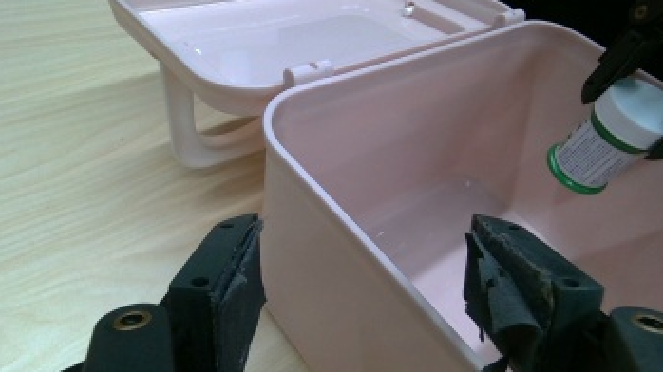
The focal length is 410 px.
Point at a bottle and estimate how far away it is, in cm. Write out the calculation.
Pixel: (637, 114)
Edge pixels: (591, 116), (635, 160)
Size in the image = √((635 - 591)² + (160 - 116)²) = 62 px
Real size ≈ 3.3 cm
Distance = focal length · real size / size in the image = 410 · 3.3 / 62 = 21.8 cm
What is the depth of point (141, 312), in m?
0.069
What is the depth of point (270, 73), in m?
0.233
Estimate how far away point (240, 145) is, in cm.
29.2
